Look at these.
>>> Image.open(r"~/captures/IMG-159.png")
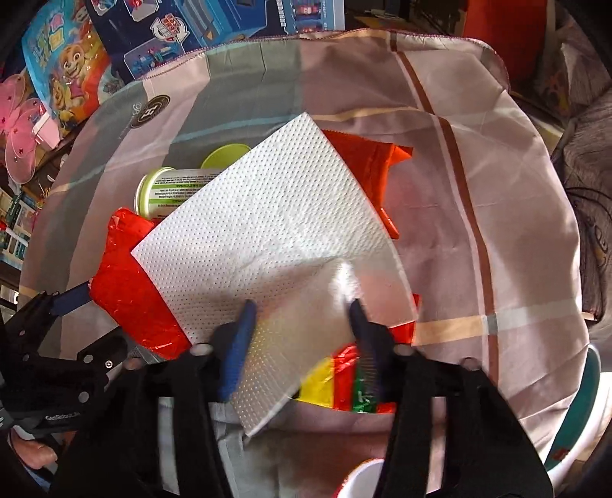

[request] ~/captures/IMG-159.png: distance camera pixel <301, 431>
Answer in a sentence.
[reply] It's roughly 12 centimetres from the lens.
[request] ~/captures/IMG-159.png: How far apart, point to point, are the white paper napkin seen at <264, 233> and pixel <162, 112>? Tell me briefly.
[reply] approx 33 centimetres
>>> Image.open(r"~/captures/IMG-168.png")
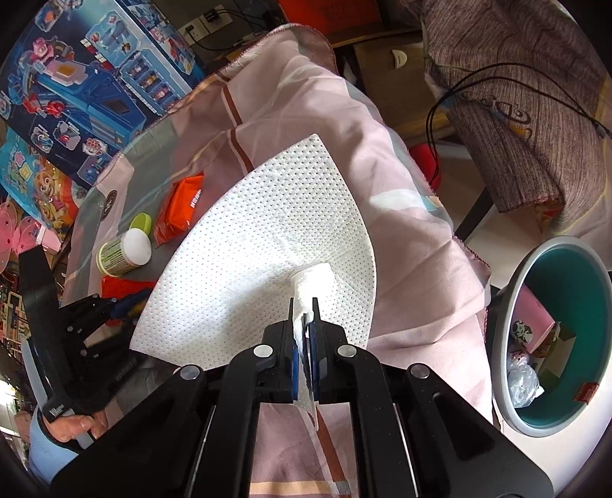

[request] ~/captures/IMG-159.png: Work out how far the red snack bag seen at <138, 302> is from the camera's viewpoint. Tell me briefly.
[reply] 11 centimetres.
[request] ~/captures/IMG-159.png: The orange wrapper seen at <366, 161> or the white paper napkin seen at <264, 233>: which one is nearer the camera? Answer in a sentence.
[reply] That's the white paper napkin.
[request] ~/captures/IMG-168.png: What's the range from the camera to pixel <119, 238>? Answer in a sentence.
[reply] The depth is 23 centimetres.
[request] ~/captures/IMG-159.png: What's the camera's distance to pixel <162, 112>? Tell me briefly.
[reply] Depth: 27 centimetres.
